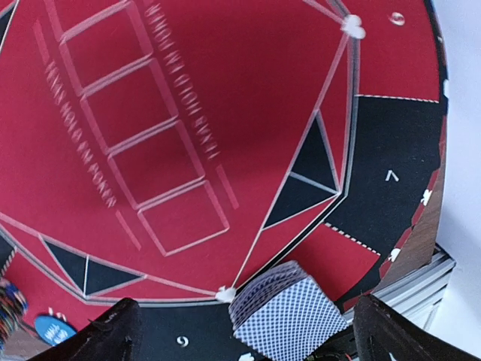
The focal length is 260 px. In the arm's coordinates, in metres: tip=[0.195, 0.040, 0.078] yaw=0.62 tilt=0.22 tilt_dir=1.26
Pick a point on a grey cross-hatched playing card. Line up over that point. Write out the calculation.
Grey cross-hatched playing card: at (296, 317)
Spot straight below the gripper: (226, 236)
Error right in the picture: about 0.042 m
Error up in the picture: about -0.058 m
Picture right, in the arm's axes = (cos(yaw), sin(yaw)) = (cos(0.62), sin(0.62)) = (0.814, 0.581)
Picture up, in the arm's axes = (-sin(yaw), cos(yaw)) = (-0.581, 0.814)
Move = error right * picture right + error up * picture up = 0.042 * (0.814, 0.581) + (-0.058) * (-0.581, 0.814) = (0.068, -0.023) m
Goal = tip + move = (0.195, 0.040) + (0.068, -0.023) = (0.263, 0.017) m
Length of the move = sqrt(0.068^2 + (-0.023)^2) = 0.072 m
Lined up already (within 0.02 m)? 0.072 >= 0.02, so no
